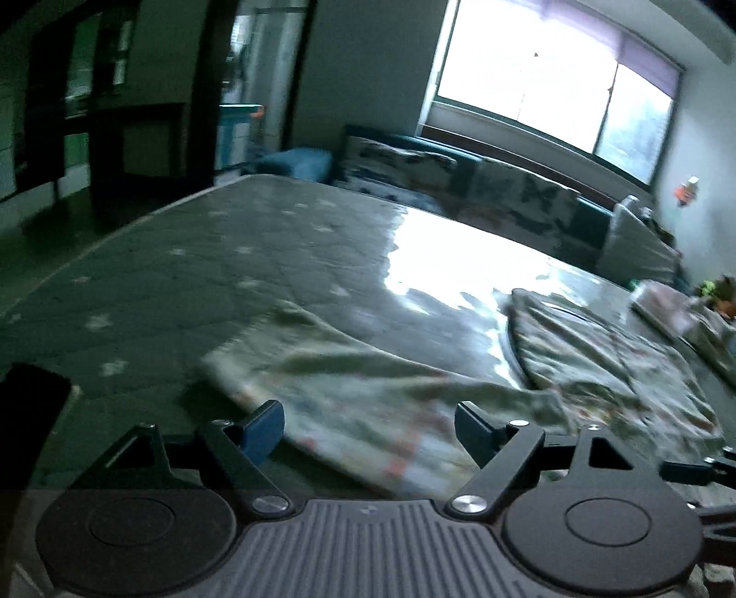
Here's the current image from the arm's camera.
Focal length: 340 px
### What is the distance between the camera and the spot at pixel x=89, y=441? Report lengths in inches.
5.6 inches

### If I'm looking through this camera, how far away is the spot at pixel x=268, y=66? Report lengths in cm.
305.7 centimetres

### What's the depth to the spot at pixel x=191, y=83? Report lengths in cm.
176.2 centimetres

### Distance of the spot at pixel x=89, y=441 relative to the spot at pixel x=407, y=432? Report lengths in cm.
20.0 centimetres

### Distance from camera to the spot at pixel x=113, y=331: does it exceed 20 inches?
no

